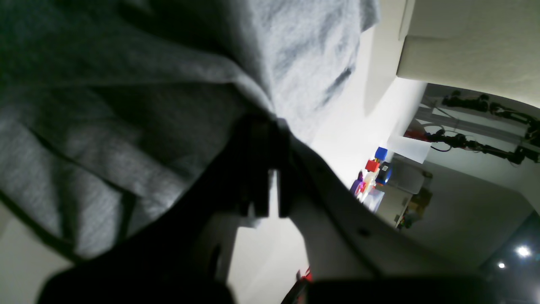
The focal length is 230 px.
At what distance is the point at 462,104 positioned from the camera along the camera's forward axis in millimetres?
1285

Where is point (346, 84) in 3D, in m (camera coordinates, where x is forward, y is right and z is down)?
(0.347, 0.115, -0.102)

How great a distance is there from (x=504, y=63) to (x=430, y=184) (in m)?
3.88

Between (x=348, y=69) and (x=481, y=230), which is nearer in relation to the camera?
(x=348, y=69)

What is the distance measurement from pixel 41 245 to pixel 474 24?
2.151 feet

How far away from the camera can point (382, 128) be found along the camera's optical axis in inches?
28.27

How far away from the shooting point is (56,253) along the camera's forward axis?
0.11 meters

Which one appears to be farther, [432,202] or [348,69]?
[432,202]

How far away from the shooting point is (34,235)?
0.336ft

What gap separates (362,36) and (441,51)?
29.1cm

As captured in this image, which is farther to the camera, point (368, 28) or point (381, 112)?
point (381, 112)

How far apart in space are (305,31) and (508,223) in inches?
187.32

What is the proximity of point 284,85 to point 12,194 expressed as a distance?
0.19 metres

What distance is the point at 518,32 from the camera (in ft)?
1.29

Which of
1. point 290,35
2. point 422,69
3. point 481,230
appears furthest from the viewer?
point 481,230

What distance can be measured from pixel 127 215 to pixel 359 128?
47.9 cm

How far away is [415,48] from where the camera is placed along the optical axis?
1.708 ft

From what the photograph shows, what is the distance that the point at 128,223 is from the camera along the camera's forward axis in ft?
0.42

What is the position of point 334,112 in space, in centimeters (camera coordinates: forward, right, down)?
(35.1, 9.7, -6.1)

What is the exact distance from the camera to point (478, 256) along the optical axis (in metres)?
3.53

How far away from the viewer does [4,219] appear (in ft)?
0.30

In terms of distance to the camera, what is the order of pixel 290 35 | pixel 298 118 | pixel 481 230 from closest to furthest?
1. pixel 290 35
2. pixel 298 118
3. pixel 481 230

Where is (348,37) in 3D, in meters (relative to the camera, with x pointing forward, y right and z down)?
(0.284, 0.095, -0.141)
